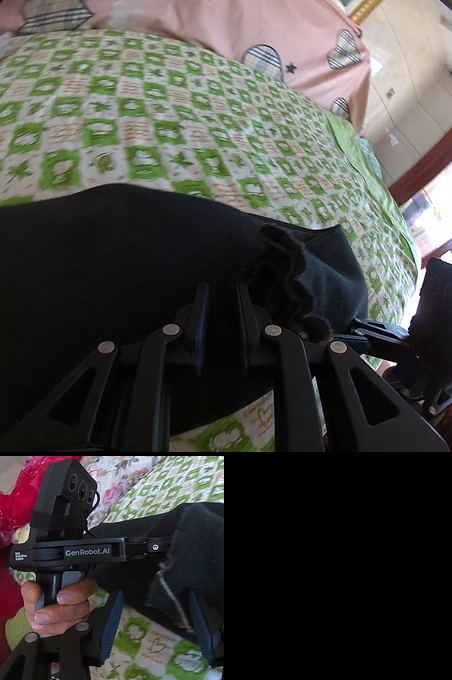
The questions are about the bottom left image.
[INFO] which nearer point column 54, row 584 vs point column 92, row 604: Point column 54, row 584
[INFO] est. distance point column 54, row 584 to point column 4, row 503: 46 centimeters
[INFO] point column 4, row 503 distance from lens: 46 centimeters
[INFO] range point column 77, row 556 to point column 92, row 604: 18 centimeters
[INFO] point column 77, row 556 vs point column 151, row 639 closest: Point column 77, row 556
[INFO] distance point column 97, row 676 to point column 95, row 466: 63 centimeters
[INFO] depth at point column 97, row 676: 19 centimeters
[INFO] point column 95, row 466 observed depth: 58 centimeters
